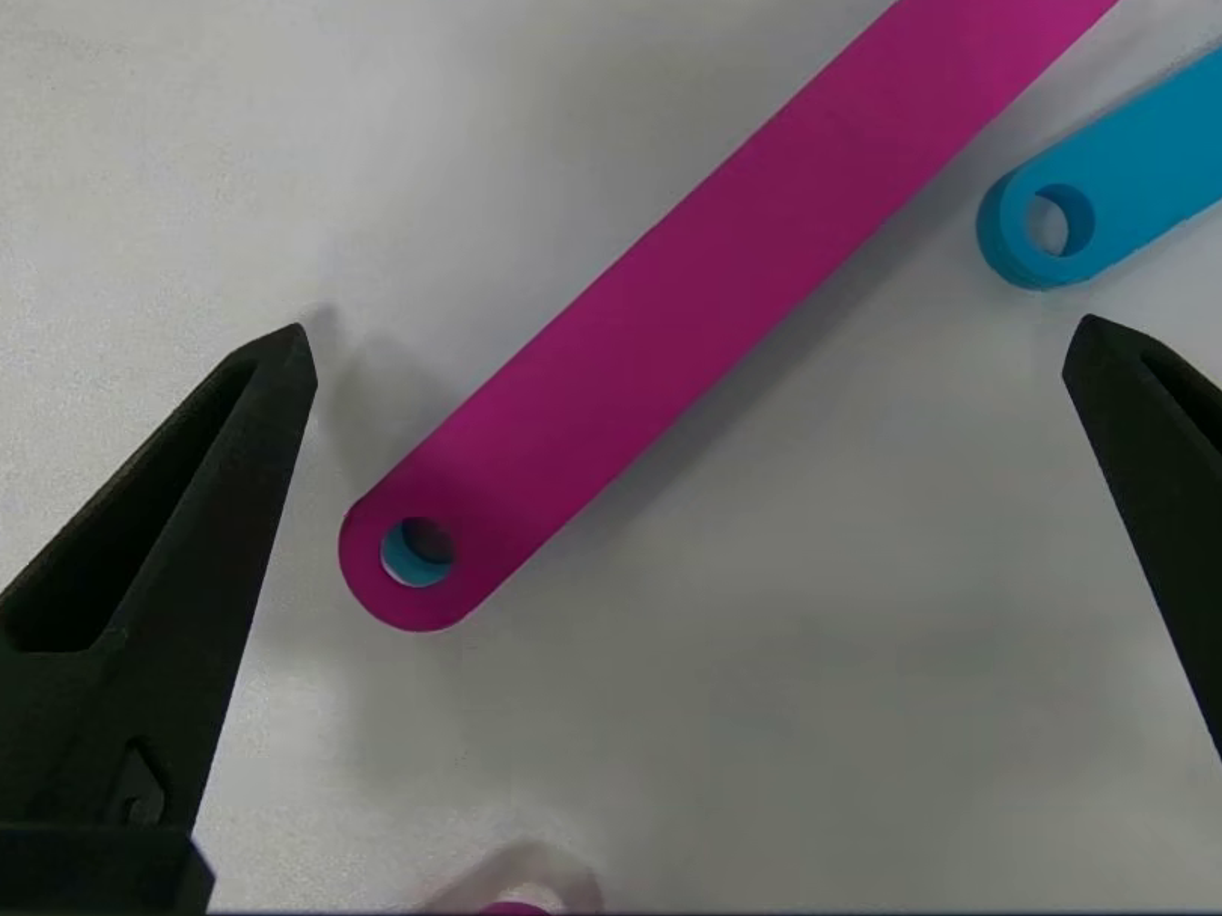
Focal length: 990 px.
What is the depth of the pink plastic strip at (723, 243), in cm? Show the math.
Physical span ≈ 2.0 cm
Edges: (683, 200), (787, 311)
Apparent span = sqrt((787 - 683)^2 + (311 - 200)^2) = 152 px
Depth = focal length * physical span / apparent span = 990 * 2.0 / 152 = 13.0 cm
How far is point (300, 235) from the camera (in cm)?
13.5
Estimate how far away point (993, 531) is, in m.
0.142
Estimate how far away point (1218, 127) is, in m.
0.135
